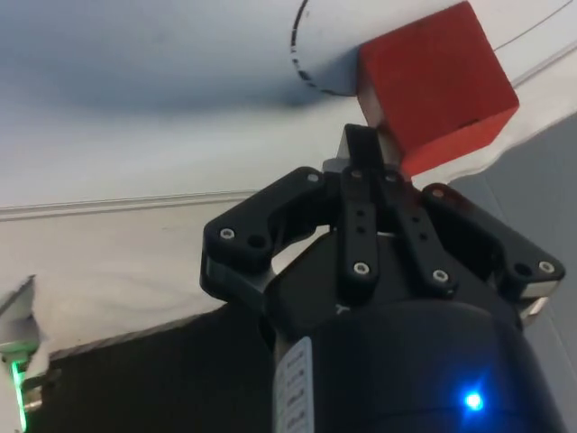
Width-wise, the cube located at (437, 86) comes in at 0.047 m.
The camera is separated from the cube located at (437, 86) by 0.213 m.
